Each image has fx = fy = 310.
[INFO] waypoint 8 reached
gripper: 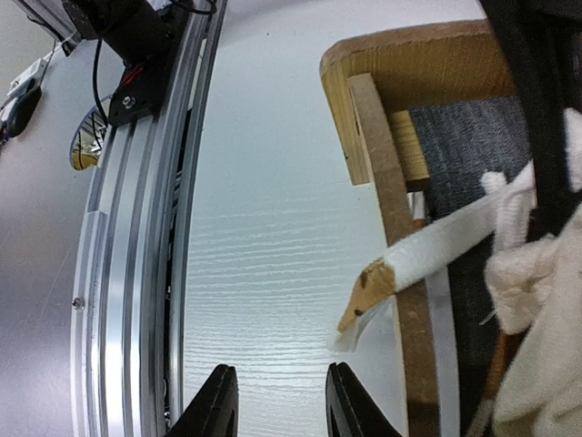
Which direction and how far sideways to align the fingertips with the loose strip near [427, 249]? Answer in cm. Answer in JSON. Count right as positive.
{"right_cm": 3.9}
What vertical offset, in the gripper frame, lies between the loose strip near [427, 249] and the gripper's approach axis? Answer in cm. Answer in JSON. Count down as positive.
{"down_cm": -4.6}
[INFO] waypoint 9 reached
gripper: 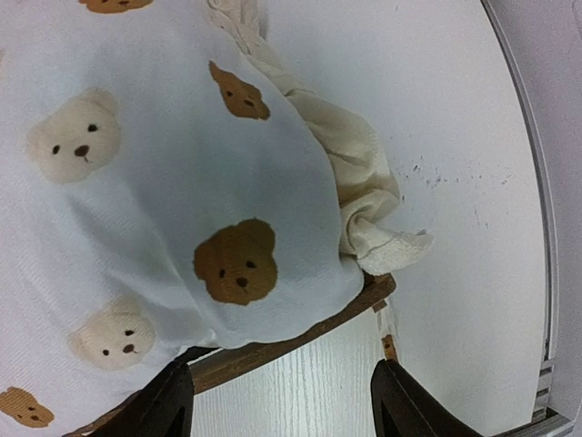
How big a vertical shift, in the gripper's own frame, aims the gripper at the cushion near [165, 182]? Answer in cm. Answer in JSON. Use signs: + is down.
{"down_cm": -5.2}
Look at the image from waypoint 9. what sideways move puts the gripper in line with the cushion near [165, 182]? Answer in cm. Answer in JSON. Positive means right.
{"right_cm": -4.3}
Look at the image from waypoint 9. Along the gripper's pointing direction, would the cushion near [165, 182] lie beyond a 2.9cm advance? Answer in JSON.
{"estimate": true}
